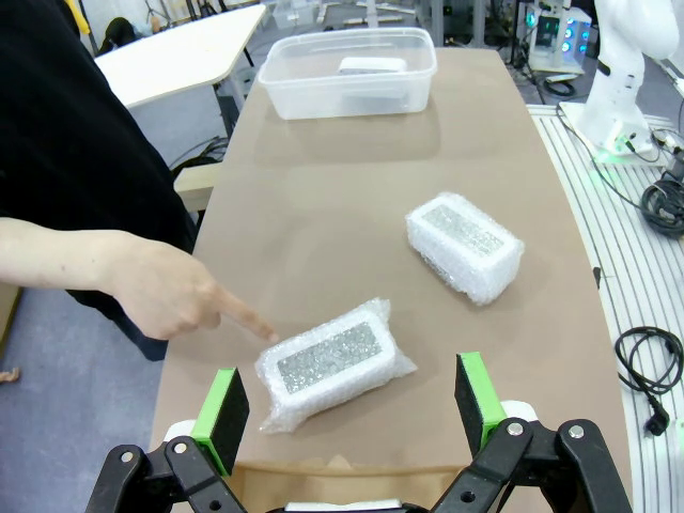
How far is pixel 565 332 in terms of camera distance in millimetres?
436

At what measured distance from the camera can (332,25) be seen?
2.90 metres

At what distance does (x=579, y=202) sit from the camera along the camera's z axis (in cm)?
70.7

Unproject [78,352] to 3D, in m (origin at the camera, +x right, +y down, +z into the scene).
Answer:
(-1.311, 0.440, 1.559)

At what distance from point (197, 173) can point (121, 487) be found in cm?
180.4

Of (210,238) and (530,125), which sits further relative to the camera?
(530,125)

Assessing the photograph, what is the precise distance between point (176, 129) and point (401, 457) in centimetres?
259.6

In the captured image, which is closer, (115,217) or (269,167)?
(115,217)

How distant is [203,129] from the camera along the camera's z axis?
2328 millimetres

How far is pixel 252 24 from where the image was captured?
109.1cm

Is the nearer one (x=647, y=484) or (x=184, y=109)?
(x=647, y=484)

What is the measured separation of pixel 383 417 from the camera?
415mm

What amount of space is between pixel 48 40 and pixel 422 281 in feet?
2.00

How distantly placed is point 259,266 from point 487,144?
0.44 m

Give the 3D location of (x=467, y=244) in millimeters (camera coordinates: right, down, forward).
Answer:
(145, -22, 448)

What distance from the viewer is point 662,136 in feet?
2.60

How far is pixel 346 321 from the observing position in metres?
0.43

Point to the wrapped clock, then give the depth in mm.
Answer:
(332, 364), 399 mm

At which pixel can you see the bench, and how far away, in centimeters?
(322, 182), 62.7 centimeters
